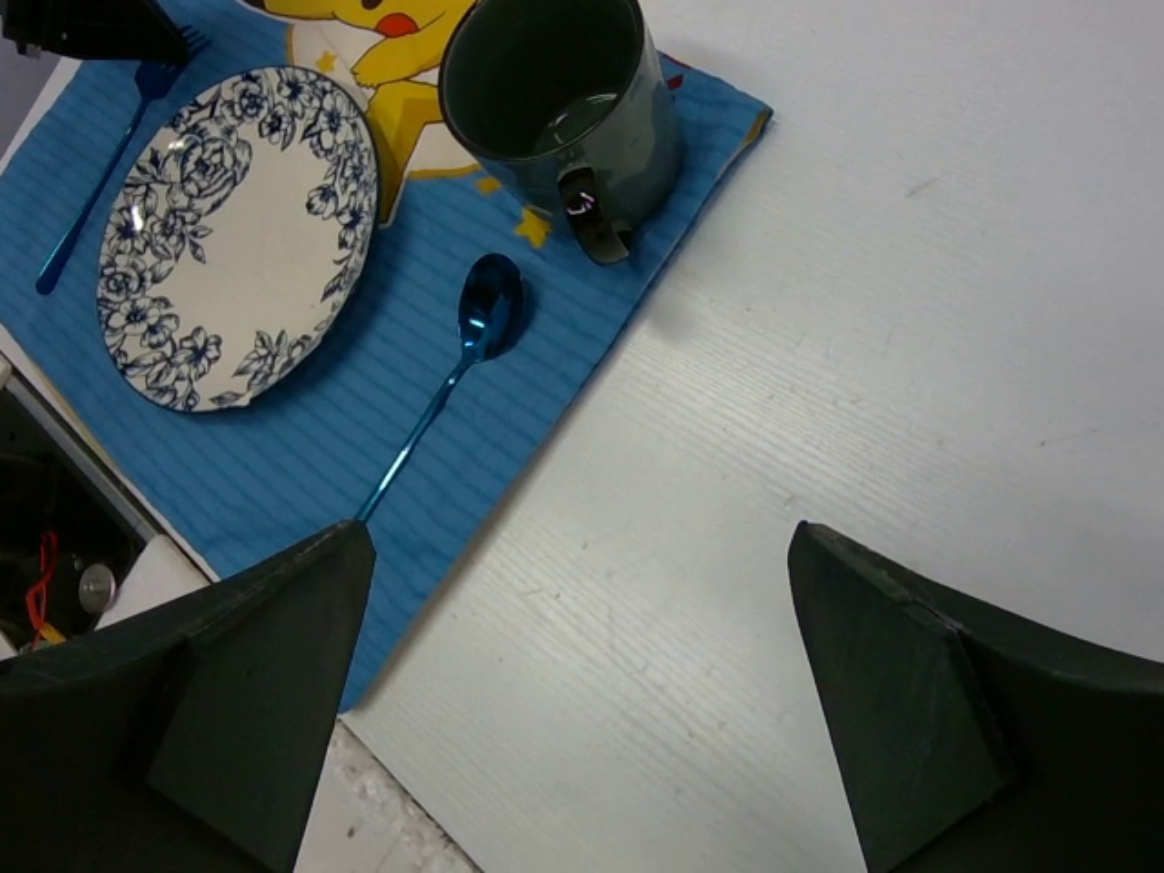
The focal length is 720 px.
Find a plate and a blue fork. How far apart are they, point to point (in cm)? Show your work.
Plate: pixel (235, 235), depth ~ 43.3 cm
Blue fork: pixel (100, 182), depth ~ 49.6 cm
Gap across the image ~ 13.7 cm
Depth gap = 49.6 - 43.3 = 6.3 cm
Distance = sqrt(gap across the image**2 + depth gap**2) = sqrt(13.7**2 + 6.3**2) = 15.1 cm
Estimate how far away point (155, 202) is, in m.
0.458
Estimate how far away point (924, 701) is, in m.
0.088
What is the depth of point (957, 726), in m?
0.080
